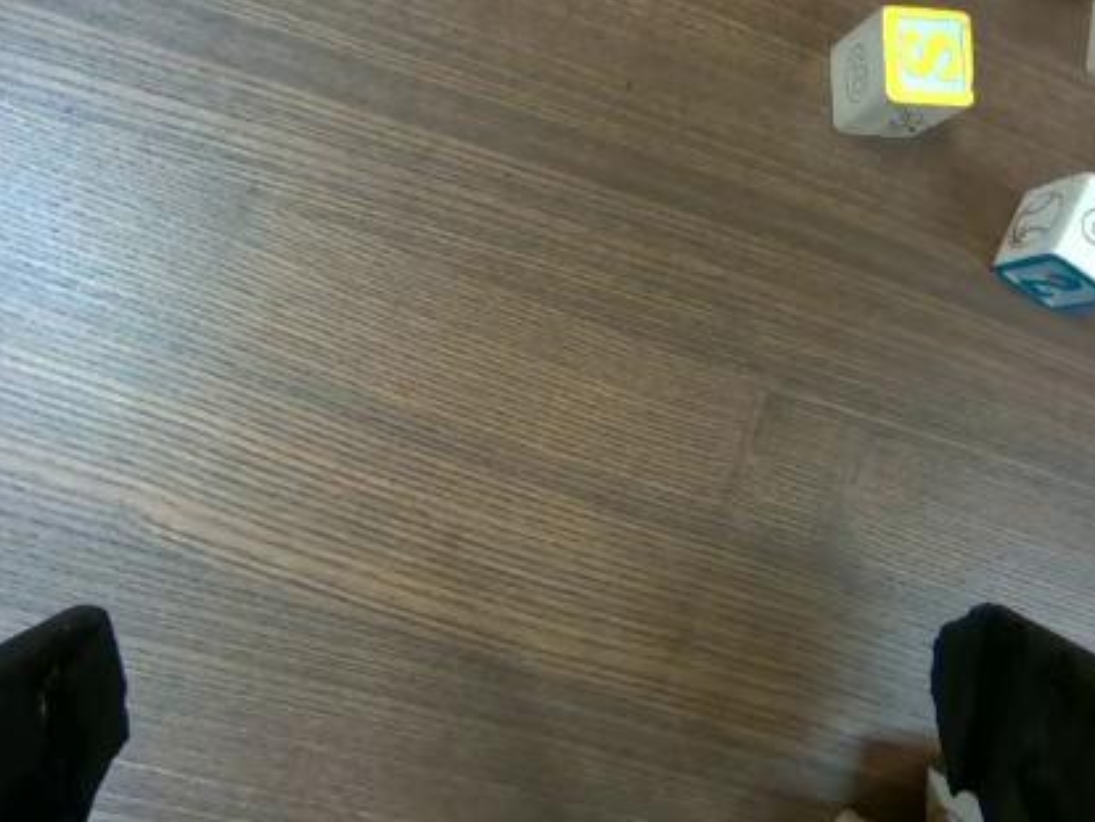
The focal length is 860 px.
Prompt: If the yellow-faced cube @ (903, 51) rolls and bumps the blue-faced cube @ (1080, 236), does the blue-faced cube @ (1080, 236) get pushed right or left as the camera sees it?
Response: right

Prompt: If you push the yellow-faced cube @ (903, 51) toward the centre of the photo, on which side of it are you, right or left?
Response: right

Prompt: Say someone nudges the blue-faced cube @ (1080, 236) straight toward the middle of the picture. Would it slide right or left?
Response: left

